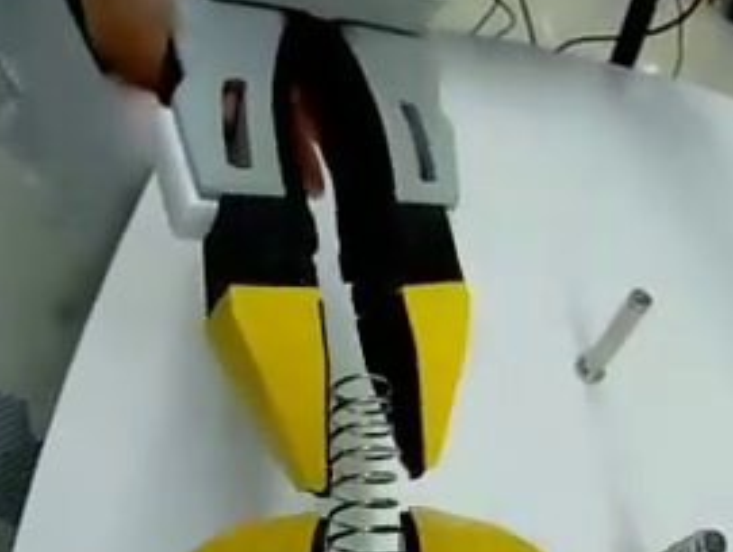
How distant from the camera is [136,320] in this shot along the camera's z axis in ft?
0.851

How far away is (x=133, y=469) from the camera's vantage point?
0.688ft

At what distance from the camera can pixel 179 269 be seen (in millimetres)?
285

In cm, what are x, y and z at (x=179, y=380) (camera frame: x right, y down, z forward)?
(-8.2, 4.6, 24.2)

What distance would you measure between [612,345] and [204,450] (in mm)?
190

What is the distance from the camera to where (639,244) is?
0.354 meters

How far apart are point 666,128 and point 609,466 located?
1.239ft

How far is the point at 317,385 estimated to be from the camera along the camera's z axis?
0.124 metres

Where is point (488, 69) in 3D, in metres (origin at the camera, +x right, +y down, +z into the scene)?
(0.113, -0.190, 0.498)

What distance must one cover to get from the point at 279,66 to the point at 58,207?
18.1 centimetres

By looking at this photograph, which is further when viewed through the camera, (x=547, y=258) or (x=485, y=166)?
(x=485, y=166)

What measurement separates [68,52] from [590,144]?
383 mm

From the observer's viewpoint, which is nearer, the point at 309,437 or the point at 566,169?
the point at 309,437

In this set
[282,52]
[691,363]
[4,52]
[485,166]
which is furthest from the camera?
[485,166]

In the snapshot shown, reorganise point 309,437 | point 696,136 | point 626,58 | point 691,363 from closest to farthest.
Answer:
1. point 309,437
2. point 691,363
3. point 696,136
4. point 626,58

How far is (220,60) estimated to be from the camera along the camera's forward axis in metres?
0.136

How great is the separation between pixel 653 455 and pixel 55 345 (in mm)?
300

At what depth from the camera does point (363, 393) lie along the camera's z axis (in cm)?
13.6

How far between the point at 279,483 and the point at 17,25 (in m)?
0.254

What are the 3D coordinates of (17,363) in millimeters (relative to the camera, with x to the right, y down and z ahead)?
(-163, 42, 232)

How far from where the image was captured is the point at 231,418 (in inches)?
9.20

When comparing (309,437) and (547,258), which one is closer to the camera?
(309,437)

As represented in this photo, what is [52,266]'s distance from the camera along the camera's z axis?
10.23 inches
